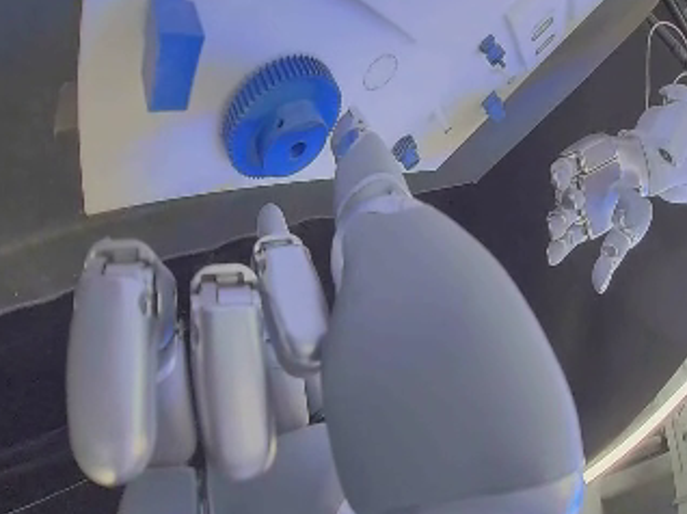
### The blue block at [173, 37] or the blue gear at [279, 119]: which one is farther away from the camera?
The blue gear sits farther back.

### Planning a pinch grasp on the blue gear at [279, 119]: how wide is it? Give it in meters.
Around 0.04 meters across.

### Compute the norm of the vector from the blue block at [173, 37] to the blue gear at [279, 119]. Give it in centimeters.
Around 6 centimeters, point to point.

